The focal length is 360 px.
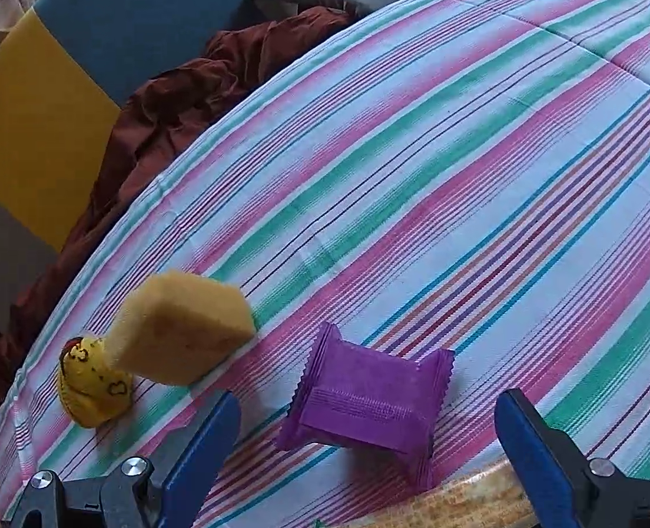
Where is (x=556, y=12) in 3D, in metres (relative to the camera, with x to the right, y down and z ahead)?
(0.197, -0.235, 0.217)

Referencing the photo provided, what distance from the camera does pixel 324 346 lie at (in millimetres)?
147

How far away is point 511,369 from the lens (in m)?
0.130

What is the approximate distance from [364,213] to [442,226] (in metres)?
0.045

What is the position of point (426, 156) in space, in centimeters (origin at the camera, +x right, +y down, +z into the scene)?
(5.7, -6.3, 19.7)

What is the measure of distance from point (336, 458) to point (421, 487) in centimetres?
4.3

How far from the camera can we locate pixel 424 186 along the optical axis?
187 mm

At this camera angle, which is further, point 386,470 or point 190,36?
point 190,36

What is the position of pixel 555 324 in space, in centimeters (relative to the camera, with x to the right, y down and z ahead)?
(9.7, 2.4, 12.9)

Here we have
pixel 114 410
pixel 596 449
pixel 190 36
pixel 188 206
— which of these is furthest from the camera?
pixel 190 36

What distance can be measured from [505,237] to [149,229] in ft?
0.891

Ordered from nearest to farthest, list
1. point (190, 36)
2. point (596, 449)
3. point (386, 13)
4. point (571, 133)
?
point (596, 449)
point (571, 133)
point (386, 13)
point (190, 36)

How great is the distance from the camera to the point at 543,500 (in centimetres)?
6.2

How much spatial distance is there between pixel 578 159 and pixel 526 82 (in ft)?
0.249

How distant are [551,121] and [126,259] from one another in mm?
336

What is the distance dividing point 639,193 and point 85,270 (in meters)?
0.460

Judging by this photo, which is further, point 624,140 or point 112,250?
point 112,250

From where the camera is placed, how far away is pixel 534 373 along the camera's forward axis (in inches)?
4.91

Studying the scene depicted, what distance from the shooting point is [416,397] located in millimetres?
122

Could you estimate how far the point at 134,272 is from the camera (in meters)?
0.272

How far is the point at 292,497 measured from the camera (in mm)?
144

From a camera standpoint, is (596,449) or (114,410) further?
(114,410)

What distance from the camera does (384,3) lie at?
1.237 feet
